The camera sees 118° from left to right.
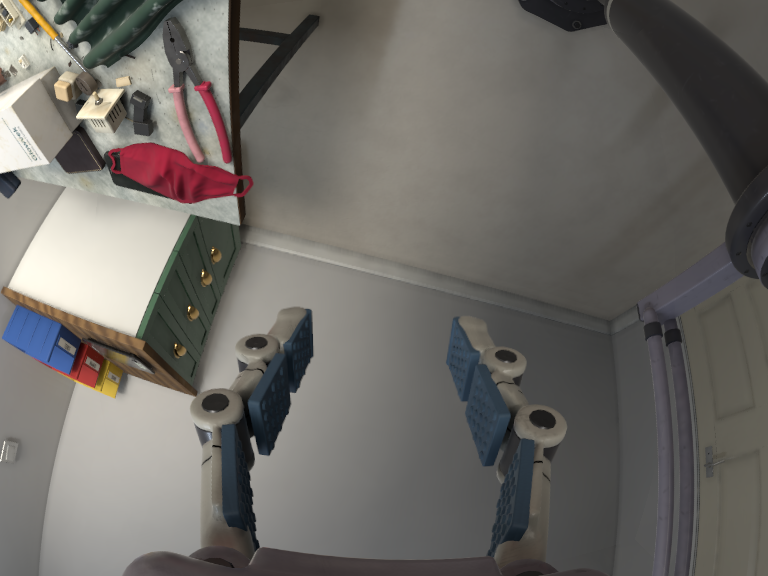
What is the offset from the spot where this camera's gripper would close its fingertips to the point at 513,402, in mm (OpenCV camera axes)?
(39, 8, -38)

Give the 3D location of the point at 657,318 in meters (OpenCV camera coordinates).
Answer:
(0.315, 0.035, 0.346)

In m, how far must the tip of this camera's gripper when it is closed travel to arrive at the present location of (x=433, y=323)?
1.705

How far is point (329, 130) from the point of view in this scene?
124.1 cm

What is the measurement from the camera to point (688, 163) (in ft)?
3.355

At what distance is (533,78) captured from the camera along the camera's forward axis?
93.9cm

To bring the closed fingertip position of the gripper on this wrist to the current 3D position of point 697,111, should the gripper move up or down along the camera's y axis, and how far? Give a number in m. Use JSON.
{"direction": "up", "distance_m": 0.205}

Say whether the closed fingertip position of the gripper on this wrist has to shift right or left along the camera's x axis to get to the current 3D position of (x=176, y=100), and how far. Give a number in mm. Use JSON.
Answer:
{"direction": "left", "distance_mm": 235}

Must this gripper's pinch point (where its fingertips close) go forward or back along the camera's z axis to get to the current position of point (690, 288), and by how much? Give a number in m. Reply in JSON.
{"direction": "forward", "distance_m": 0.165}

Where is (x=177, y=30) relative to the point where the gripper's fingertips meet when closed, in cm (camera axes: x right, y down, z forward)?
(-20.2, -27.9, 12.6)

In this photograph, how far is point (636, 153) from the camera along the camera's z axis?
1.067 m

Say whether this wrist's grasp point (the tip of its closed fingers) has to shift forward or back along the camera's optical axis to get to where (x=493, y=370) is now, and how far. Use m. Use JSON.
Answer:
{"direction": "back", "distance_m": 0.023}

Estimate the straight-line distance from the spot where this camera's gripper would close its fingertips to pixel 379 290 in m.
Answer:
1.692

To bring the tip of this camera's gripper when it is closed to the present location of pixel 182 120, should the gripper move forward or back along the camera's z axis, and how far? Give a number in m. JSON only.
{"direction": "forward", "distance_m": 0.229}

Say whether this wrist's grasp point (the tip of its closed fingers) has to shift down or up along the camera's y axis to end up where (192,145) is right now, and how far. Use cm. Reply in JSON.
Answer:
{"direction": "up", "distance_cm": 20.5}

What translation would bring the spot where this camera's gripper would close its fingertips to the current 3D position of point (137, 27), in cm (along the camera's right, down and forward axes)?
(-23.9, -28.0, 10.4)

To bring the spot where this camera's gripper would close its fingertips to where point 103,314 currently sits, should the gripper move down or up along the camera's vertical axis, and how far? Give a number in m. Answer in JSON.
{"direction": "down", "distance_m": 0.048}

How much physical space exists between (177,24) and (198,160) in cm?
19.1
